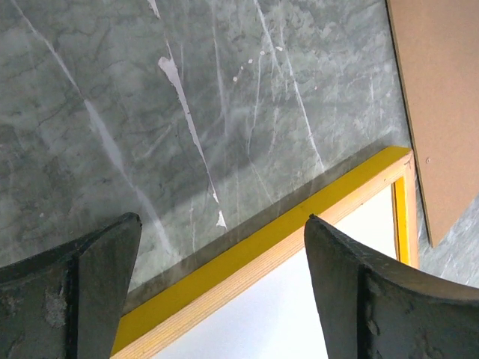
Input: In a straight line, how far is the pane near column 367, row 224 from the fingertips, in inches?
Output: 5.8 in in a straight line.
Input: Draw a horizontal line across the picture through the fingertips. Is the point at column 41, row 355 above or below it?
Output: In the picture, the point at column 41, row 355 is below the fingertips.
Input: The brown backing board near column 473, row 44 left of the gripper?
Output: No.
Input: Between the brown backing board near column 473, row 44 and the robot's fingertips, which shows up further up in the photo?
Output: In the photo, the brown backing board near column 473, row 44 appears further up.
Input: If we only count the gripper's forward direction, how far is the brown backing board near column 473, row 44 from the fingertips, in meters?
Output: I'd say 0.199 m.
